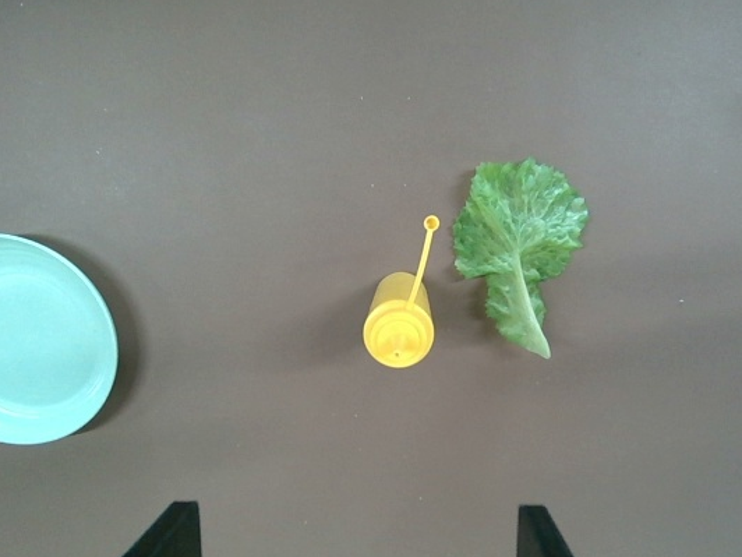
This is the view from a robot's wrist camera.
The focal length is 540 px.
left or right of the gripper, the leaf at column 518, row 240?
Right.
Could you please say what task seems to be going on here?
Possibly tabletop pick-and-place
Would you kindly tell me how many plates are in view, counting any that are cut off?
There is one plate, partly cut off by the left edge.
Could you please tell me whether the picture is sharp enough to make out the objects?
Yes, reasonably sharp
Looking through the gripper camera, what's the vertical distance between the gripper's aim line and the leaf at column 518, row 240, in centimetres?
9.3 cm up.
